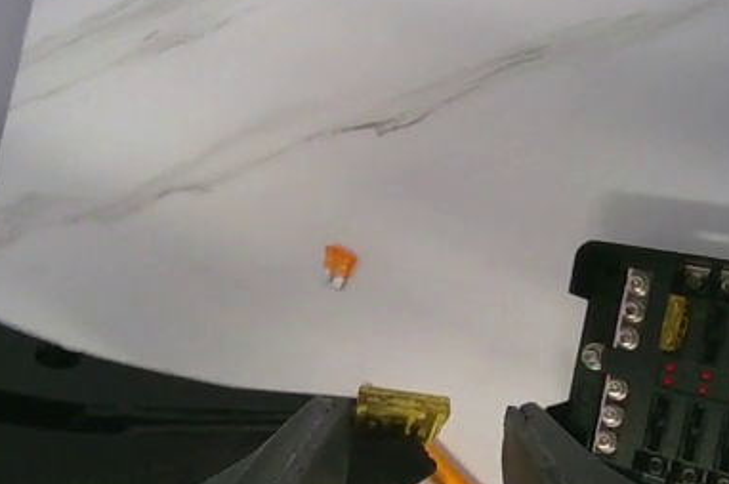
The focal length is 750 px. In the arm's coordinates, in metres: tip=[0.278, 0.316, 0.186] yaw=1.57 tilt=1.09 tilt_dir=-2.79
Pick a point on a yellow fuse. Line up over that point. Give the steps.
Yellow fuse: at (418, 412)
Spot straight below the gripper: (649, 411)
Error right in the image ≈ -0.004 m
Error up in the image ≈ 0.001 m
Image right, in the arm's axes = (cos(yaw), sin(yaw)) = (cos(1.57), sin(1.57)) = (0.001, 1.000)
Image up, in the arm's axes = (-sin(yaw), cos(yaw)) = (-1.000, 0.001)
Move = error right · image right + error up · image up = -0.004 · (0.001, 1.000) + 0.001 · (-1.000, 0.001) = (-0.001, -0.004) m
New position = tip + move = (0.278, 0.316) + (-0.001, -0.004) = (0.277, 0.312) m
Length of the move = √((-0.001)² + (-0.004)²) = 0.004 m
Lined up before the move (within 0.02 m)? 0.004 < 0.02, so yes
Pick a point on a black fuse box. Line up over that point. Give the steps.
Black fuse box: at (703, 351)
Spot straight below the gripper: (649, 411)
Error right in the image ≈ 0.019 m
Error up in the image ≈ 0.020 m
Image right, in the arm's axes = (cos(yaw), sin(yaw)) = (cos(1.57), sin(1.57)) = (0.001, 1.000)
Image up, in the arm's axes = (-sin(yaw), cos(yaw)) = (-1.000, 0.001)
Move = error right · image right + error up · image up = 0.019 · (0.001, 1.000) + 0.020 · (-1.000, 0.001) = (-0.020, 0.019) m
New position = tip + move = (0.278, 0.316) + (-0.020, 0.019) = (0.258, 0.335) m
Length of the move = √((-0.020)² + 0.019²) = 0.028 m
Lined up before the move (within 0.02 m)? 0.028 ≥ 0.02, so no
